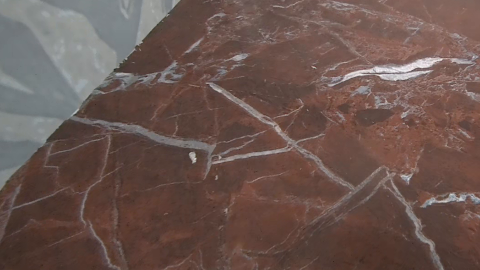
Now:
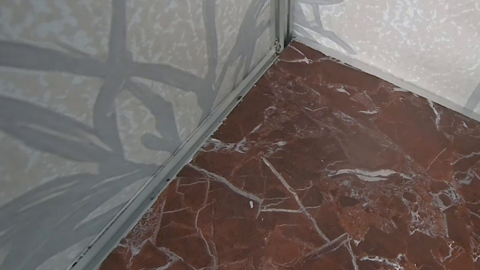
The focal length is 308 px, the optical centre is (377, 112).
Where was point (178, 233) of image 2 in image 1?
[43, 239]
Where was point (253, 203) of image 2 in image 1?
[197, 155]
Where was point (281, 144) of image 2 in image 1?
[239, 58]
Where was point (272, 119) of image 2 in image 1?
[220, 30]
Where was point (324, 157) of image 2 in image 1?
[316, 62]
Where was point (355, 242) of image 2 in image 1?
[404, 178]
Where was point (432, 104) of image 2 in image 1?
out of view
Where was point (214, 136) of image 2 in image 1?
[120, 69]
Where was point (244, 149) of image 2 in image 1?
[174, 77]
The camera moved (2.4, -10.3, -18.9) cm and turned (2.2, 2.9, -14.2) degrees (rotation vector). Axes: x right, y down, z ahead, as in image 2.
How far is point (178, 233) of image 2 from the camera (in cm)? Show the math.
Match in image 1: (43, 239)
Lens distortion: small, but non-square pixels can throw off triangulation
Depth ≈ 34.2 cm
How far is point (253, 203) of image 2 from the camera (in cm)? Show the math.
Match in image 1: (197, 155)
Lens distortion: small, but non-square pixels can throw off triangulation
Depth ≈ 38.1 cm
